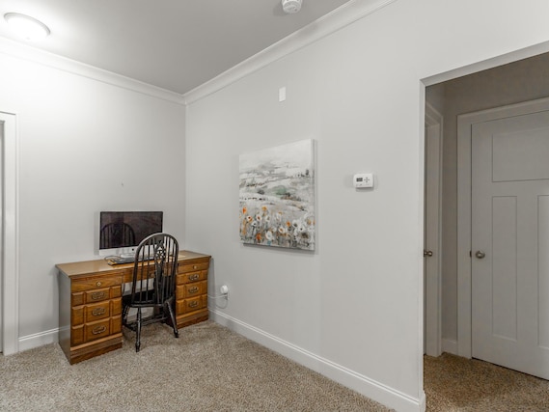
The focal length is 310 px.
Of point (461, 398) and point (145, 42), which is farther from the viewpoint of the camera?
point (145, 42)

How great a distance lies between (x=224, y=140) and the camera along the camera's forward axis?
322 centimetres

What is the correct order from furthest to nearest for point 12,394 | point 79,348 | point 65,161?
point 65,161
point 79,348
point 12,394

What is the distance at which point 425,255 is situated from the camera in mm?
2762

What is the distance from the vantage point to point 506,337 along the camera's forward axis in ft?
8.19

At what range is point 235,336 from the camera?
9.65 feet

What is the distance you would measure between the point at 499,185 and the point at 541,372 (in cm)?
141

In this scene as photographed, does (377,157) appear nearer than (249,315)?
Yes

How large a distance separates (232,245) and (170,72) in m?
1.87

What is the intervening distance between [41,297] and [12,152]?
1.29 m

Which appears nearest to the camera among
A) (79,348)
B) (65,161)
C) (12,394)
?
(12,394)

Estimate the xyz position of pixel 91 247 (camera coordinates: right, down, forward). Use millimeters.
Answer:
(-1818, 411, 2978)

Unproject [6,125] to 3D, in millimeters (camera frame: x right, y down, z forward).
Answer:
(-2246, -670, 2488)

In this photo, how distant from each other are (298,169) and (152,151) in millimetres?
1897

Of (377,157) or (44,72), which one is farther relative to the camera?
(44,72)

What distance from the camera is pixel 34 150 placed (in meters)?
2.63

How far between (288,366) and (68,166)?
8.70ft

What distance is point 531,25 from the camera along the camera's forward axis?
1494 millimetres

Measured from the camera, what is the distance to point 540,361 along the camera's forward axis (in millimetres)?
2342

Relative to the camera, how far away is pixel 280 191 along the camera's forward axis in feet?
8.48

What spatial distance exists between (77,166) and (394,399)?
3.22 m

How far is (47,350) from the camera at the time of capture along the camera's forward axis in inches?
101

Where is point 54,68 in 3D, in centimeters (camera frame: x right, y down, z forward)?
(-201, -125, 274)
